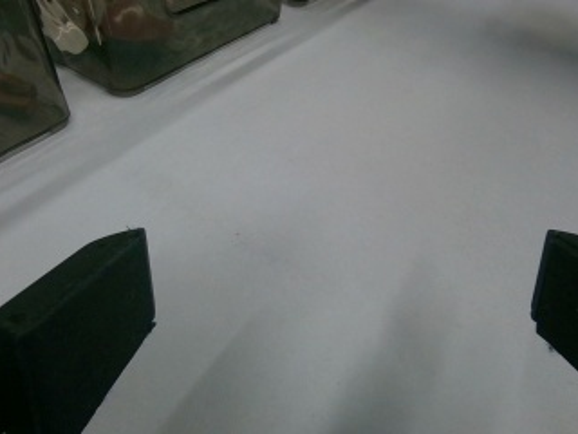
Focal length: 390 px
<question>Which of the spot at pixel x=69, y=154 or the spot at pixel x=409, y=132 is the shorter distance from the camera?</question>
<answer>Comparing the spot at pixel x=69, y=154 and the spot at pixel x=409, y=132, the smaller distance from the camera belongs to the spot at pixel x=69, y=154.</answer>
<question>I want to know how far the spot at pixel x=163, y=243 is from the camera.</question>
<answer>Measured from the camera, the spot at pixel x=163, y=243 is 150 millimetres away.</answer>
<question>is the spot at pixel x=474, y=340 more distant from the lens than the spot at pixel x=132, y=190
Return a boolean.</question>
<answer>False</answer>
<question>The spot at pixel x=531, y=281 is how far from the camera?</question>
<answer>From where the picture was taken, the spot at pixel x=531, y=281 is about 157 millimetres away.</answer>
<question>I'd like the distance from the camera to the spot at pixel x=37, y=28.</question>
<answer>The spot at pixel x=37, y=28 has a depth from the camera of 156 millimetres.</answer>
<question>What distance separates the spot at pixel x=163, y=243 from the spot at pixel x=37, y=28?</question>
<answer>The 3D distance between the spot at pixel x=163, y=243 and the spot at pixel x=37, y=28 comes to 98 millimetres.</answer>
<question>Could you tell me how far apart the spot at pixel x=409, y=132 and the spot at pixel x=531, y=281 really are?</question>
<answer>As the crow flies, the spot at pixel x=409, y=132 to the spot at pixel x=531, y=281 is 100 millimetres.</answer>
